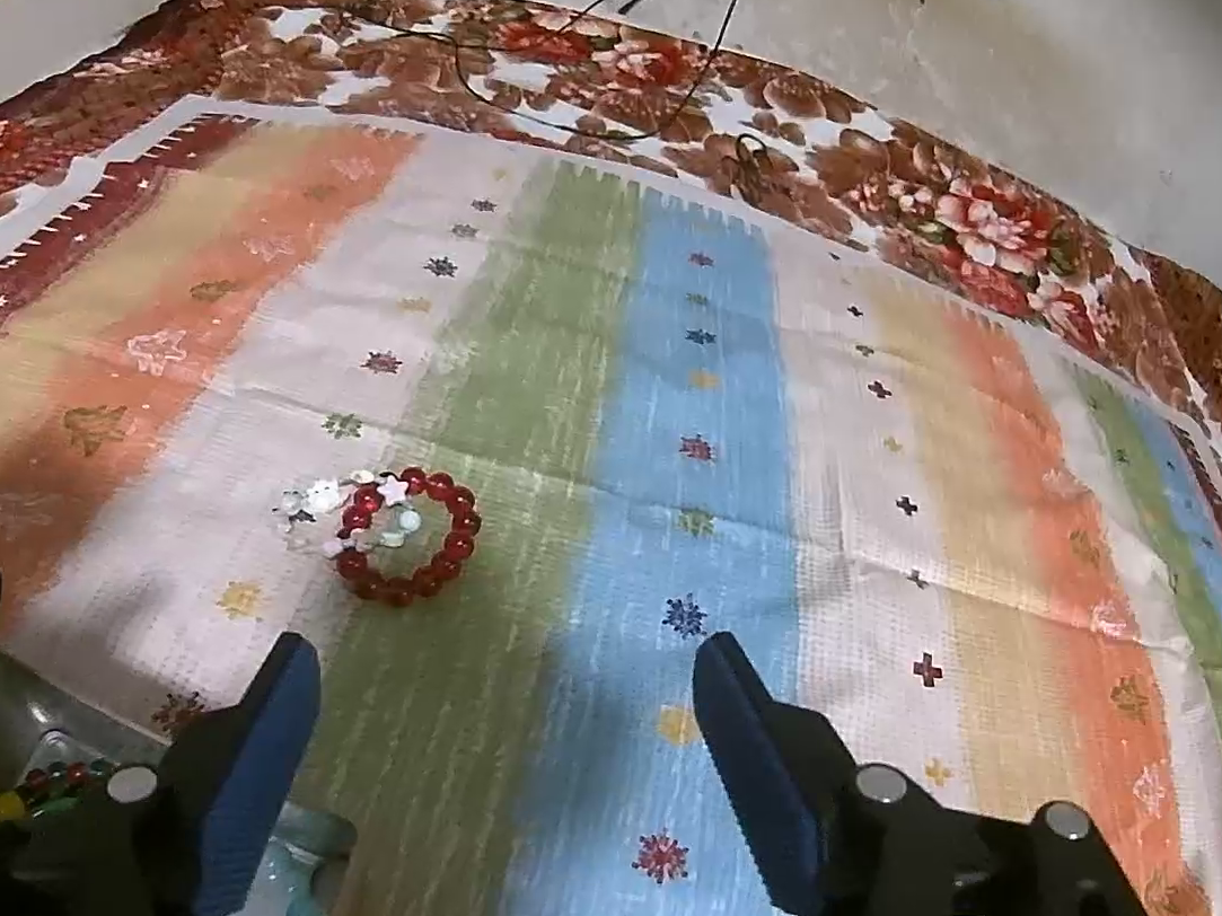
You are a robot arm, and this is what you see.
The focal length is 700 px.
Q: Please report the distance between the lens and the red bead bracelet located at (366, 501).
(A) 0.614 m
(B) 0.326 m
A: B
